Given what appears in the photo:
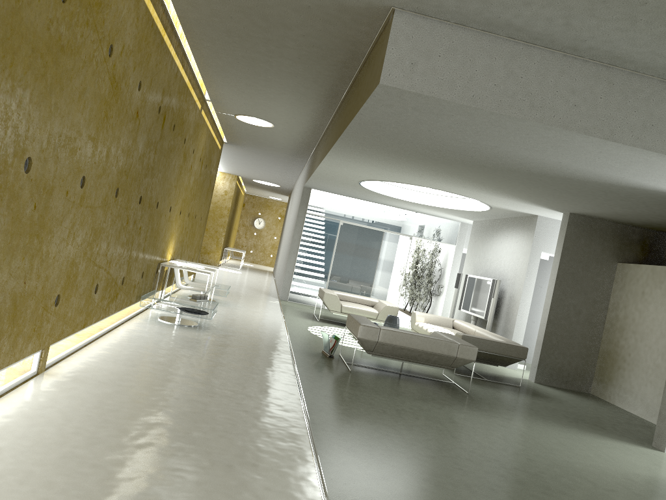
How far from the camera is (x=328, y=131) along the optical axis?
900 centimetres

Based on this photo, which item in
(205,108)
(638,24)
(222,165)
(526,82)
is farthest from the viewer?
(222,165)

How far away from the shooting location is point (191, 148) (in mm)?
8982

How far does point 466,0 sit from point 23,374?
13.5 ft

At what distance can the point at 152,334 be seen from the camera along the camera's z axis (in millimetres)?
6482

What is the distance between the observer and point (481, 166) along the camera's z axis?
6924 mm

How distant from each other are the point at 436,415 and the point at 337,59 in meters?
3.72

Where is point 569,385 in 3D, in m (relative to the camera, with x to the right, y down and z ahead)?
(3.70, 2.11, 9.03)

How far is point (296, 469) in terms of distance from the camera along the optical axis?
3.47m

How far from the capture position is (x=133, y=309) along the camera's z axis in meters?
7.30

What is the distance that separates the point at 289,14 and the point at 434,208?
766 cm

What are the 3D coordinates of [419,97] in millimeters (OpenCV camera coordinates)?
(702, -1236, 4696)

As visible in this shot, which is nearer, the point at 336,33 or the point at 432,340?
the point at 336,33

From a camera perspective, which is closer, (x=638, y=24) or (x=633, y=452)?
(x=638, y=24)

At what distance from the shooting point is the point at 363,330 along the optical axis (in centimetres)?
675

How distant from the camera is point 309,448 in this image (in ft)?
12.8

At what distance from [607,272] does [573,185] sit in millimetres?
2840

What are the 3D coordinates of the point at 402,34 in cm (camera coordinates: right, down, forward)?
(55, -170, 455)

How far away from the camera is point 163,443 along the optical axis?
344 centimetres

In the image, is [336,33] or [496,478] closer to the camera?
[496,478]

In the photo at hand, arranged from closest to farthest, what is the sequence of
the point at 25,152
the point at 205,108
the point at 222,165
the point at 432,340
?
the point at 25,152 < the point at 432,340 < the point at 205,108 < the point at 222,165

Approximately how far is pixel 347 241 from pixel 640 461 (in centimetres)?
884

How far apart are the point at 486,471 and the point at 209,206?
33.6 ft
